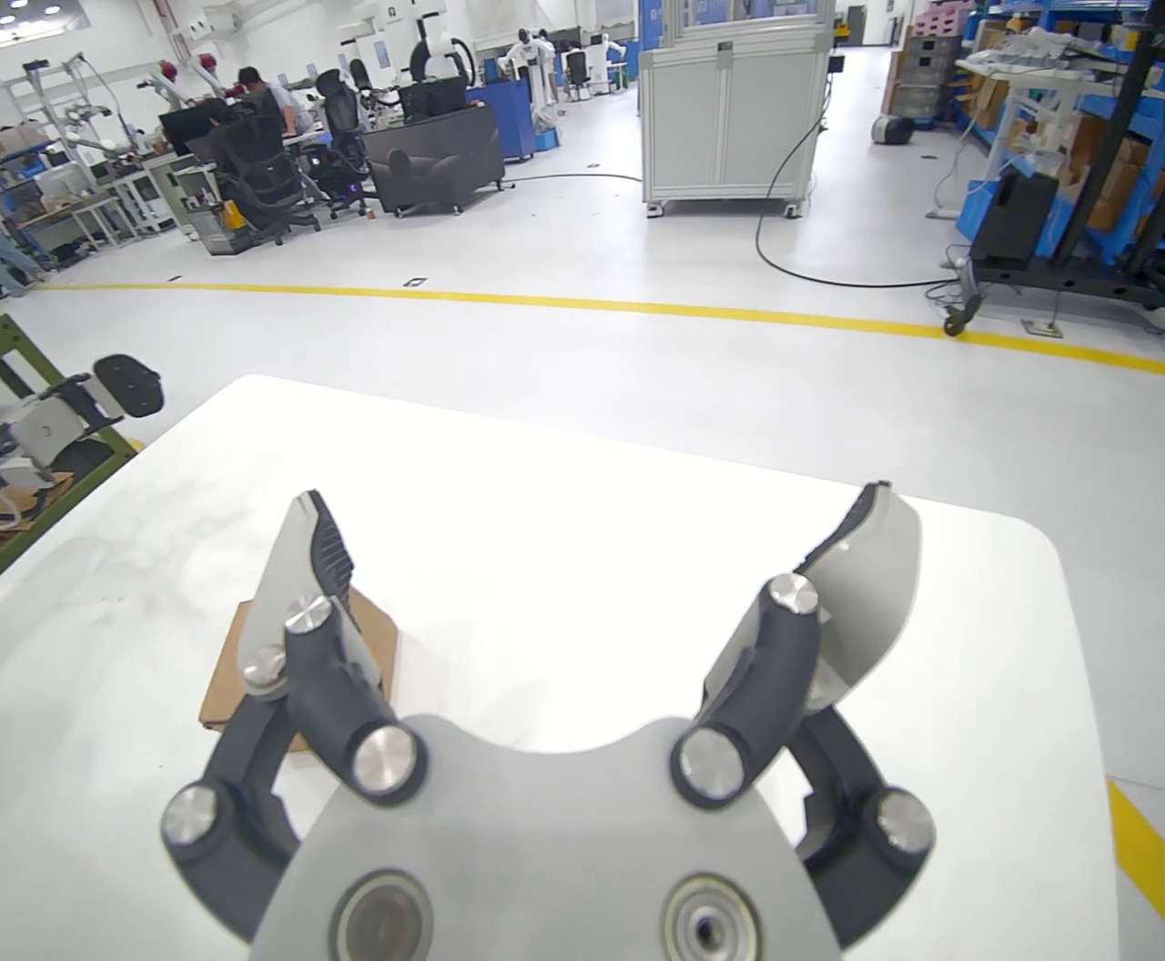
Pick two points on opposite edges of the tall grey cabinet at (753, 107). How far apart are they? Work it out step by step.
Physical size ≈ 88.0 cm
Edges: (639, 107), (822, 108)
Size in pixels = √((822 - 639)² + (108 - 107)²) = 183 px
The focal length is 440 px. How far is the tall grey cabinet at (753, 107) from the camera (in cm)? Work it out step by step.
Distance from the camera = focal length × physical size / size in pixels = 440 × 88.0 / 183 = 211.6 cm
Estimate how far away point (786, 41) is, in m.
1.760
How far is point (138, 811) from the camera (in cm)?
27.9
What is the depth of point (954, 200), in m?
2.441
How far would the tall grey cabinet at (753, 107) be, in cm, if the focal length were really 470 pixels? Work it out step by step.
Distance from the camera = focal length × physical size / size in pixels = 470 × 88.0 / 183 = 226.0 cm
